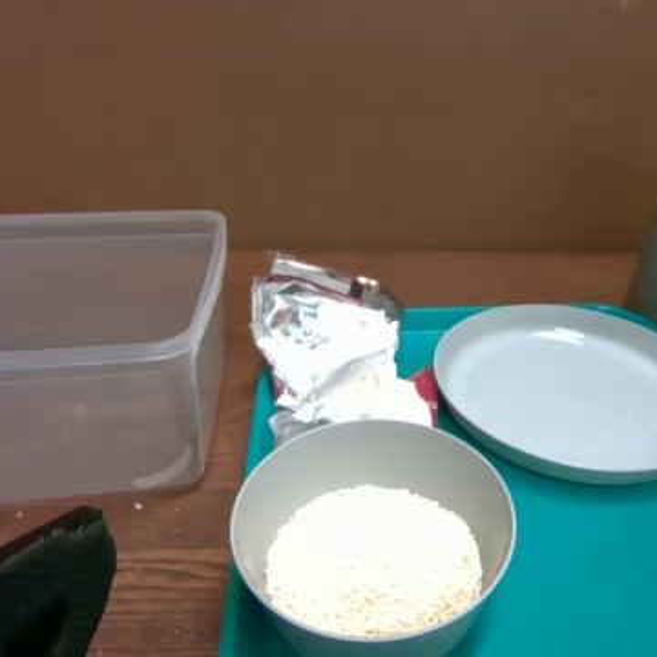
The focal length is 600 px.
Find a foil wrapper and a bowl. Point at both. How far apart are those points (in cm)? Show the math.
Foil wrapper: pixel (327, 312), depth ~ 39.0 cm
Bowl: pixel (380, 453), depth ~ 30.3 cm
Offset across the image ~ 8.3 cm
Depth offset = 39.0 - 30.3 = 8.7 cm
Total distance = sqrt(offset across the image**2 + depth offset**2) = sqrt(8.3**2 + 8.7**2) = 12.0 cm
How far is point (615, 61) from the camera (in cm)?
54.6
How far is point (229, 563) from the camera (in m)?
0.28
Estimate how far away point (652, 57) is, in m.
0.55
